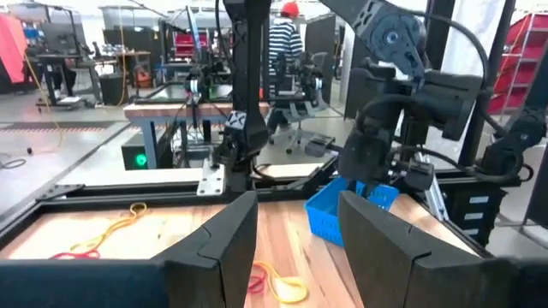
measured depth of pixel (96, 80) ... 502 cm.
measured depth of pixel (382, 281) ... 7 cm.
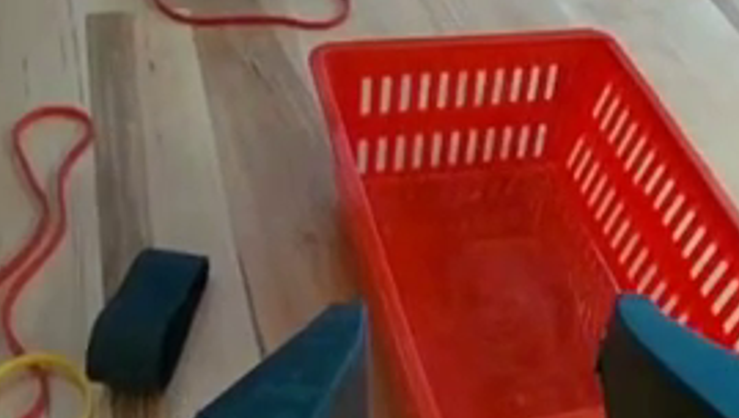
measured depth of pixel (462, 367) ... 28 cm.
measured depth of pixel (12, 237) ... 30 cm.
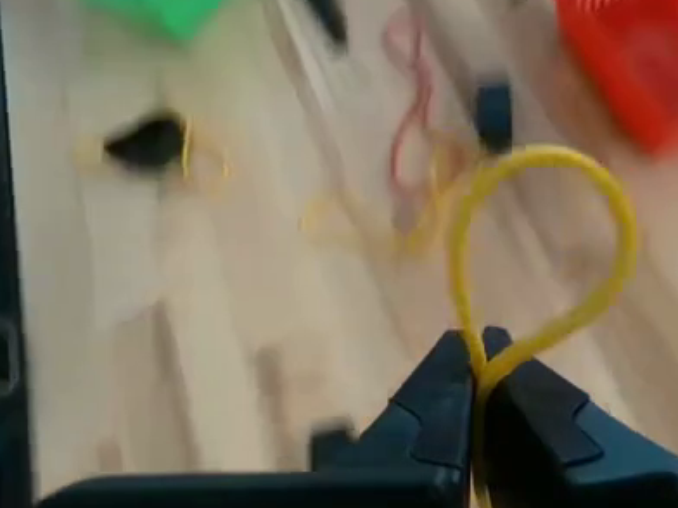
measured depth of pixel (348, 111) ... 39 cm.
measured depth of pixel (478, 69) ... 37 cm.
